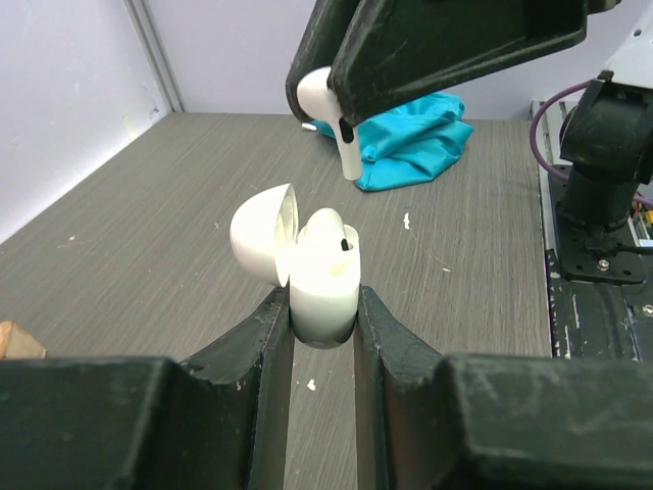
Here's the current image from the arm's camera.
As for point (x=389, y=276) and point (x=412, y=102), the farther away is point (x=412, y=102).
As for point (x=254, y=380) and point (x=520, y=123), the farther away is point (x=520, y=123).
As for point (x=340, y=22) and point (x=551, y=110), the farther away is point (x=551, y=110).
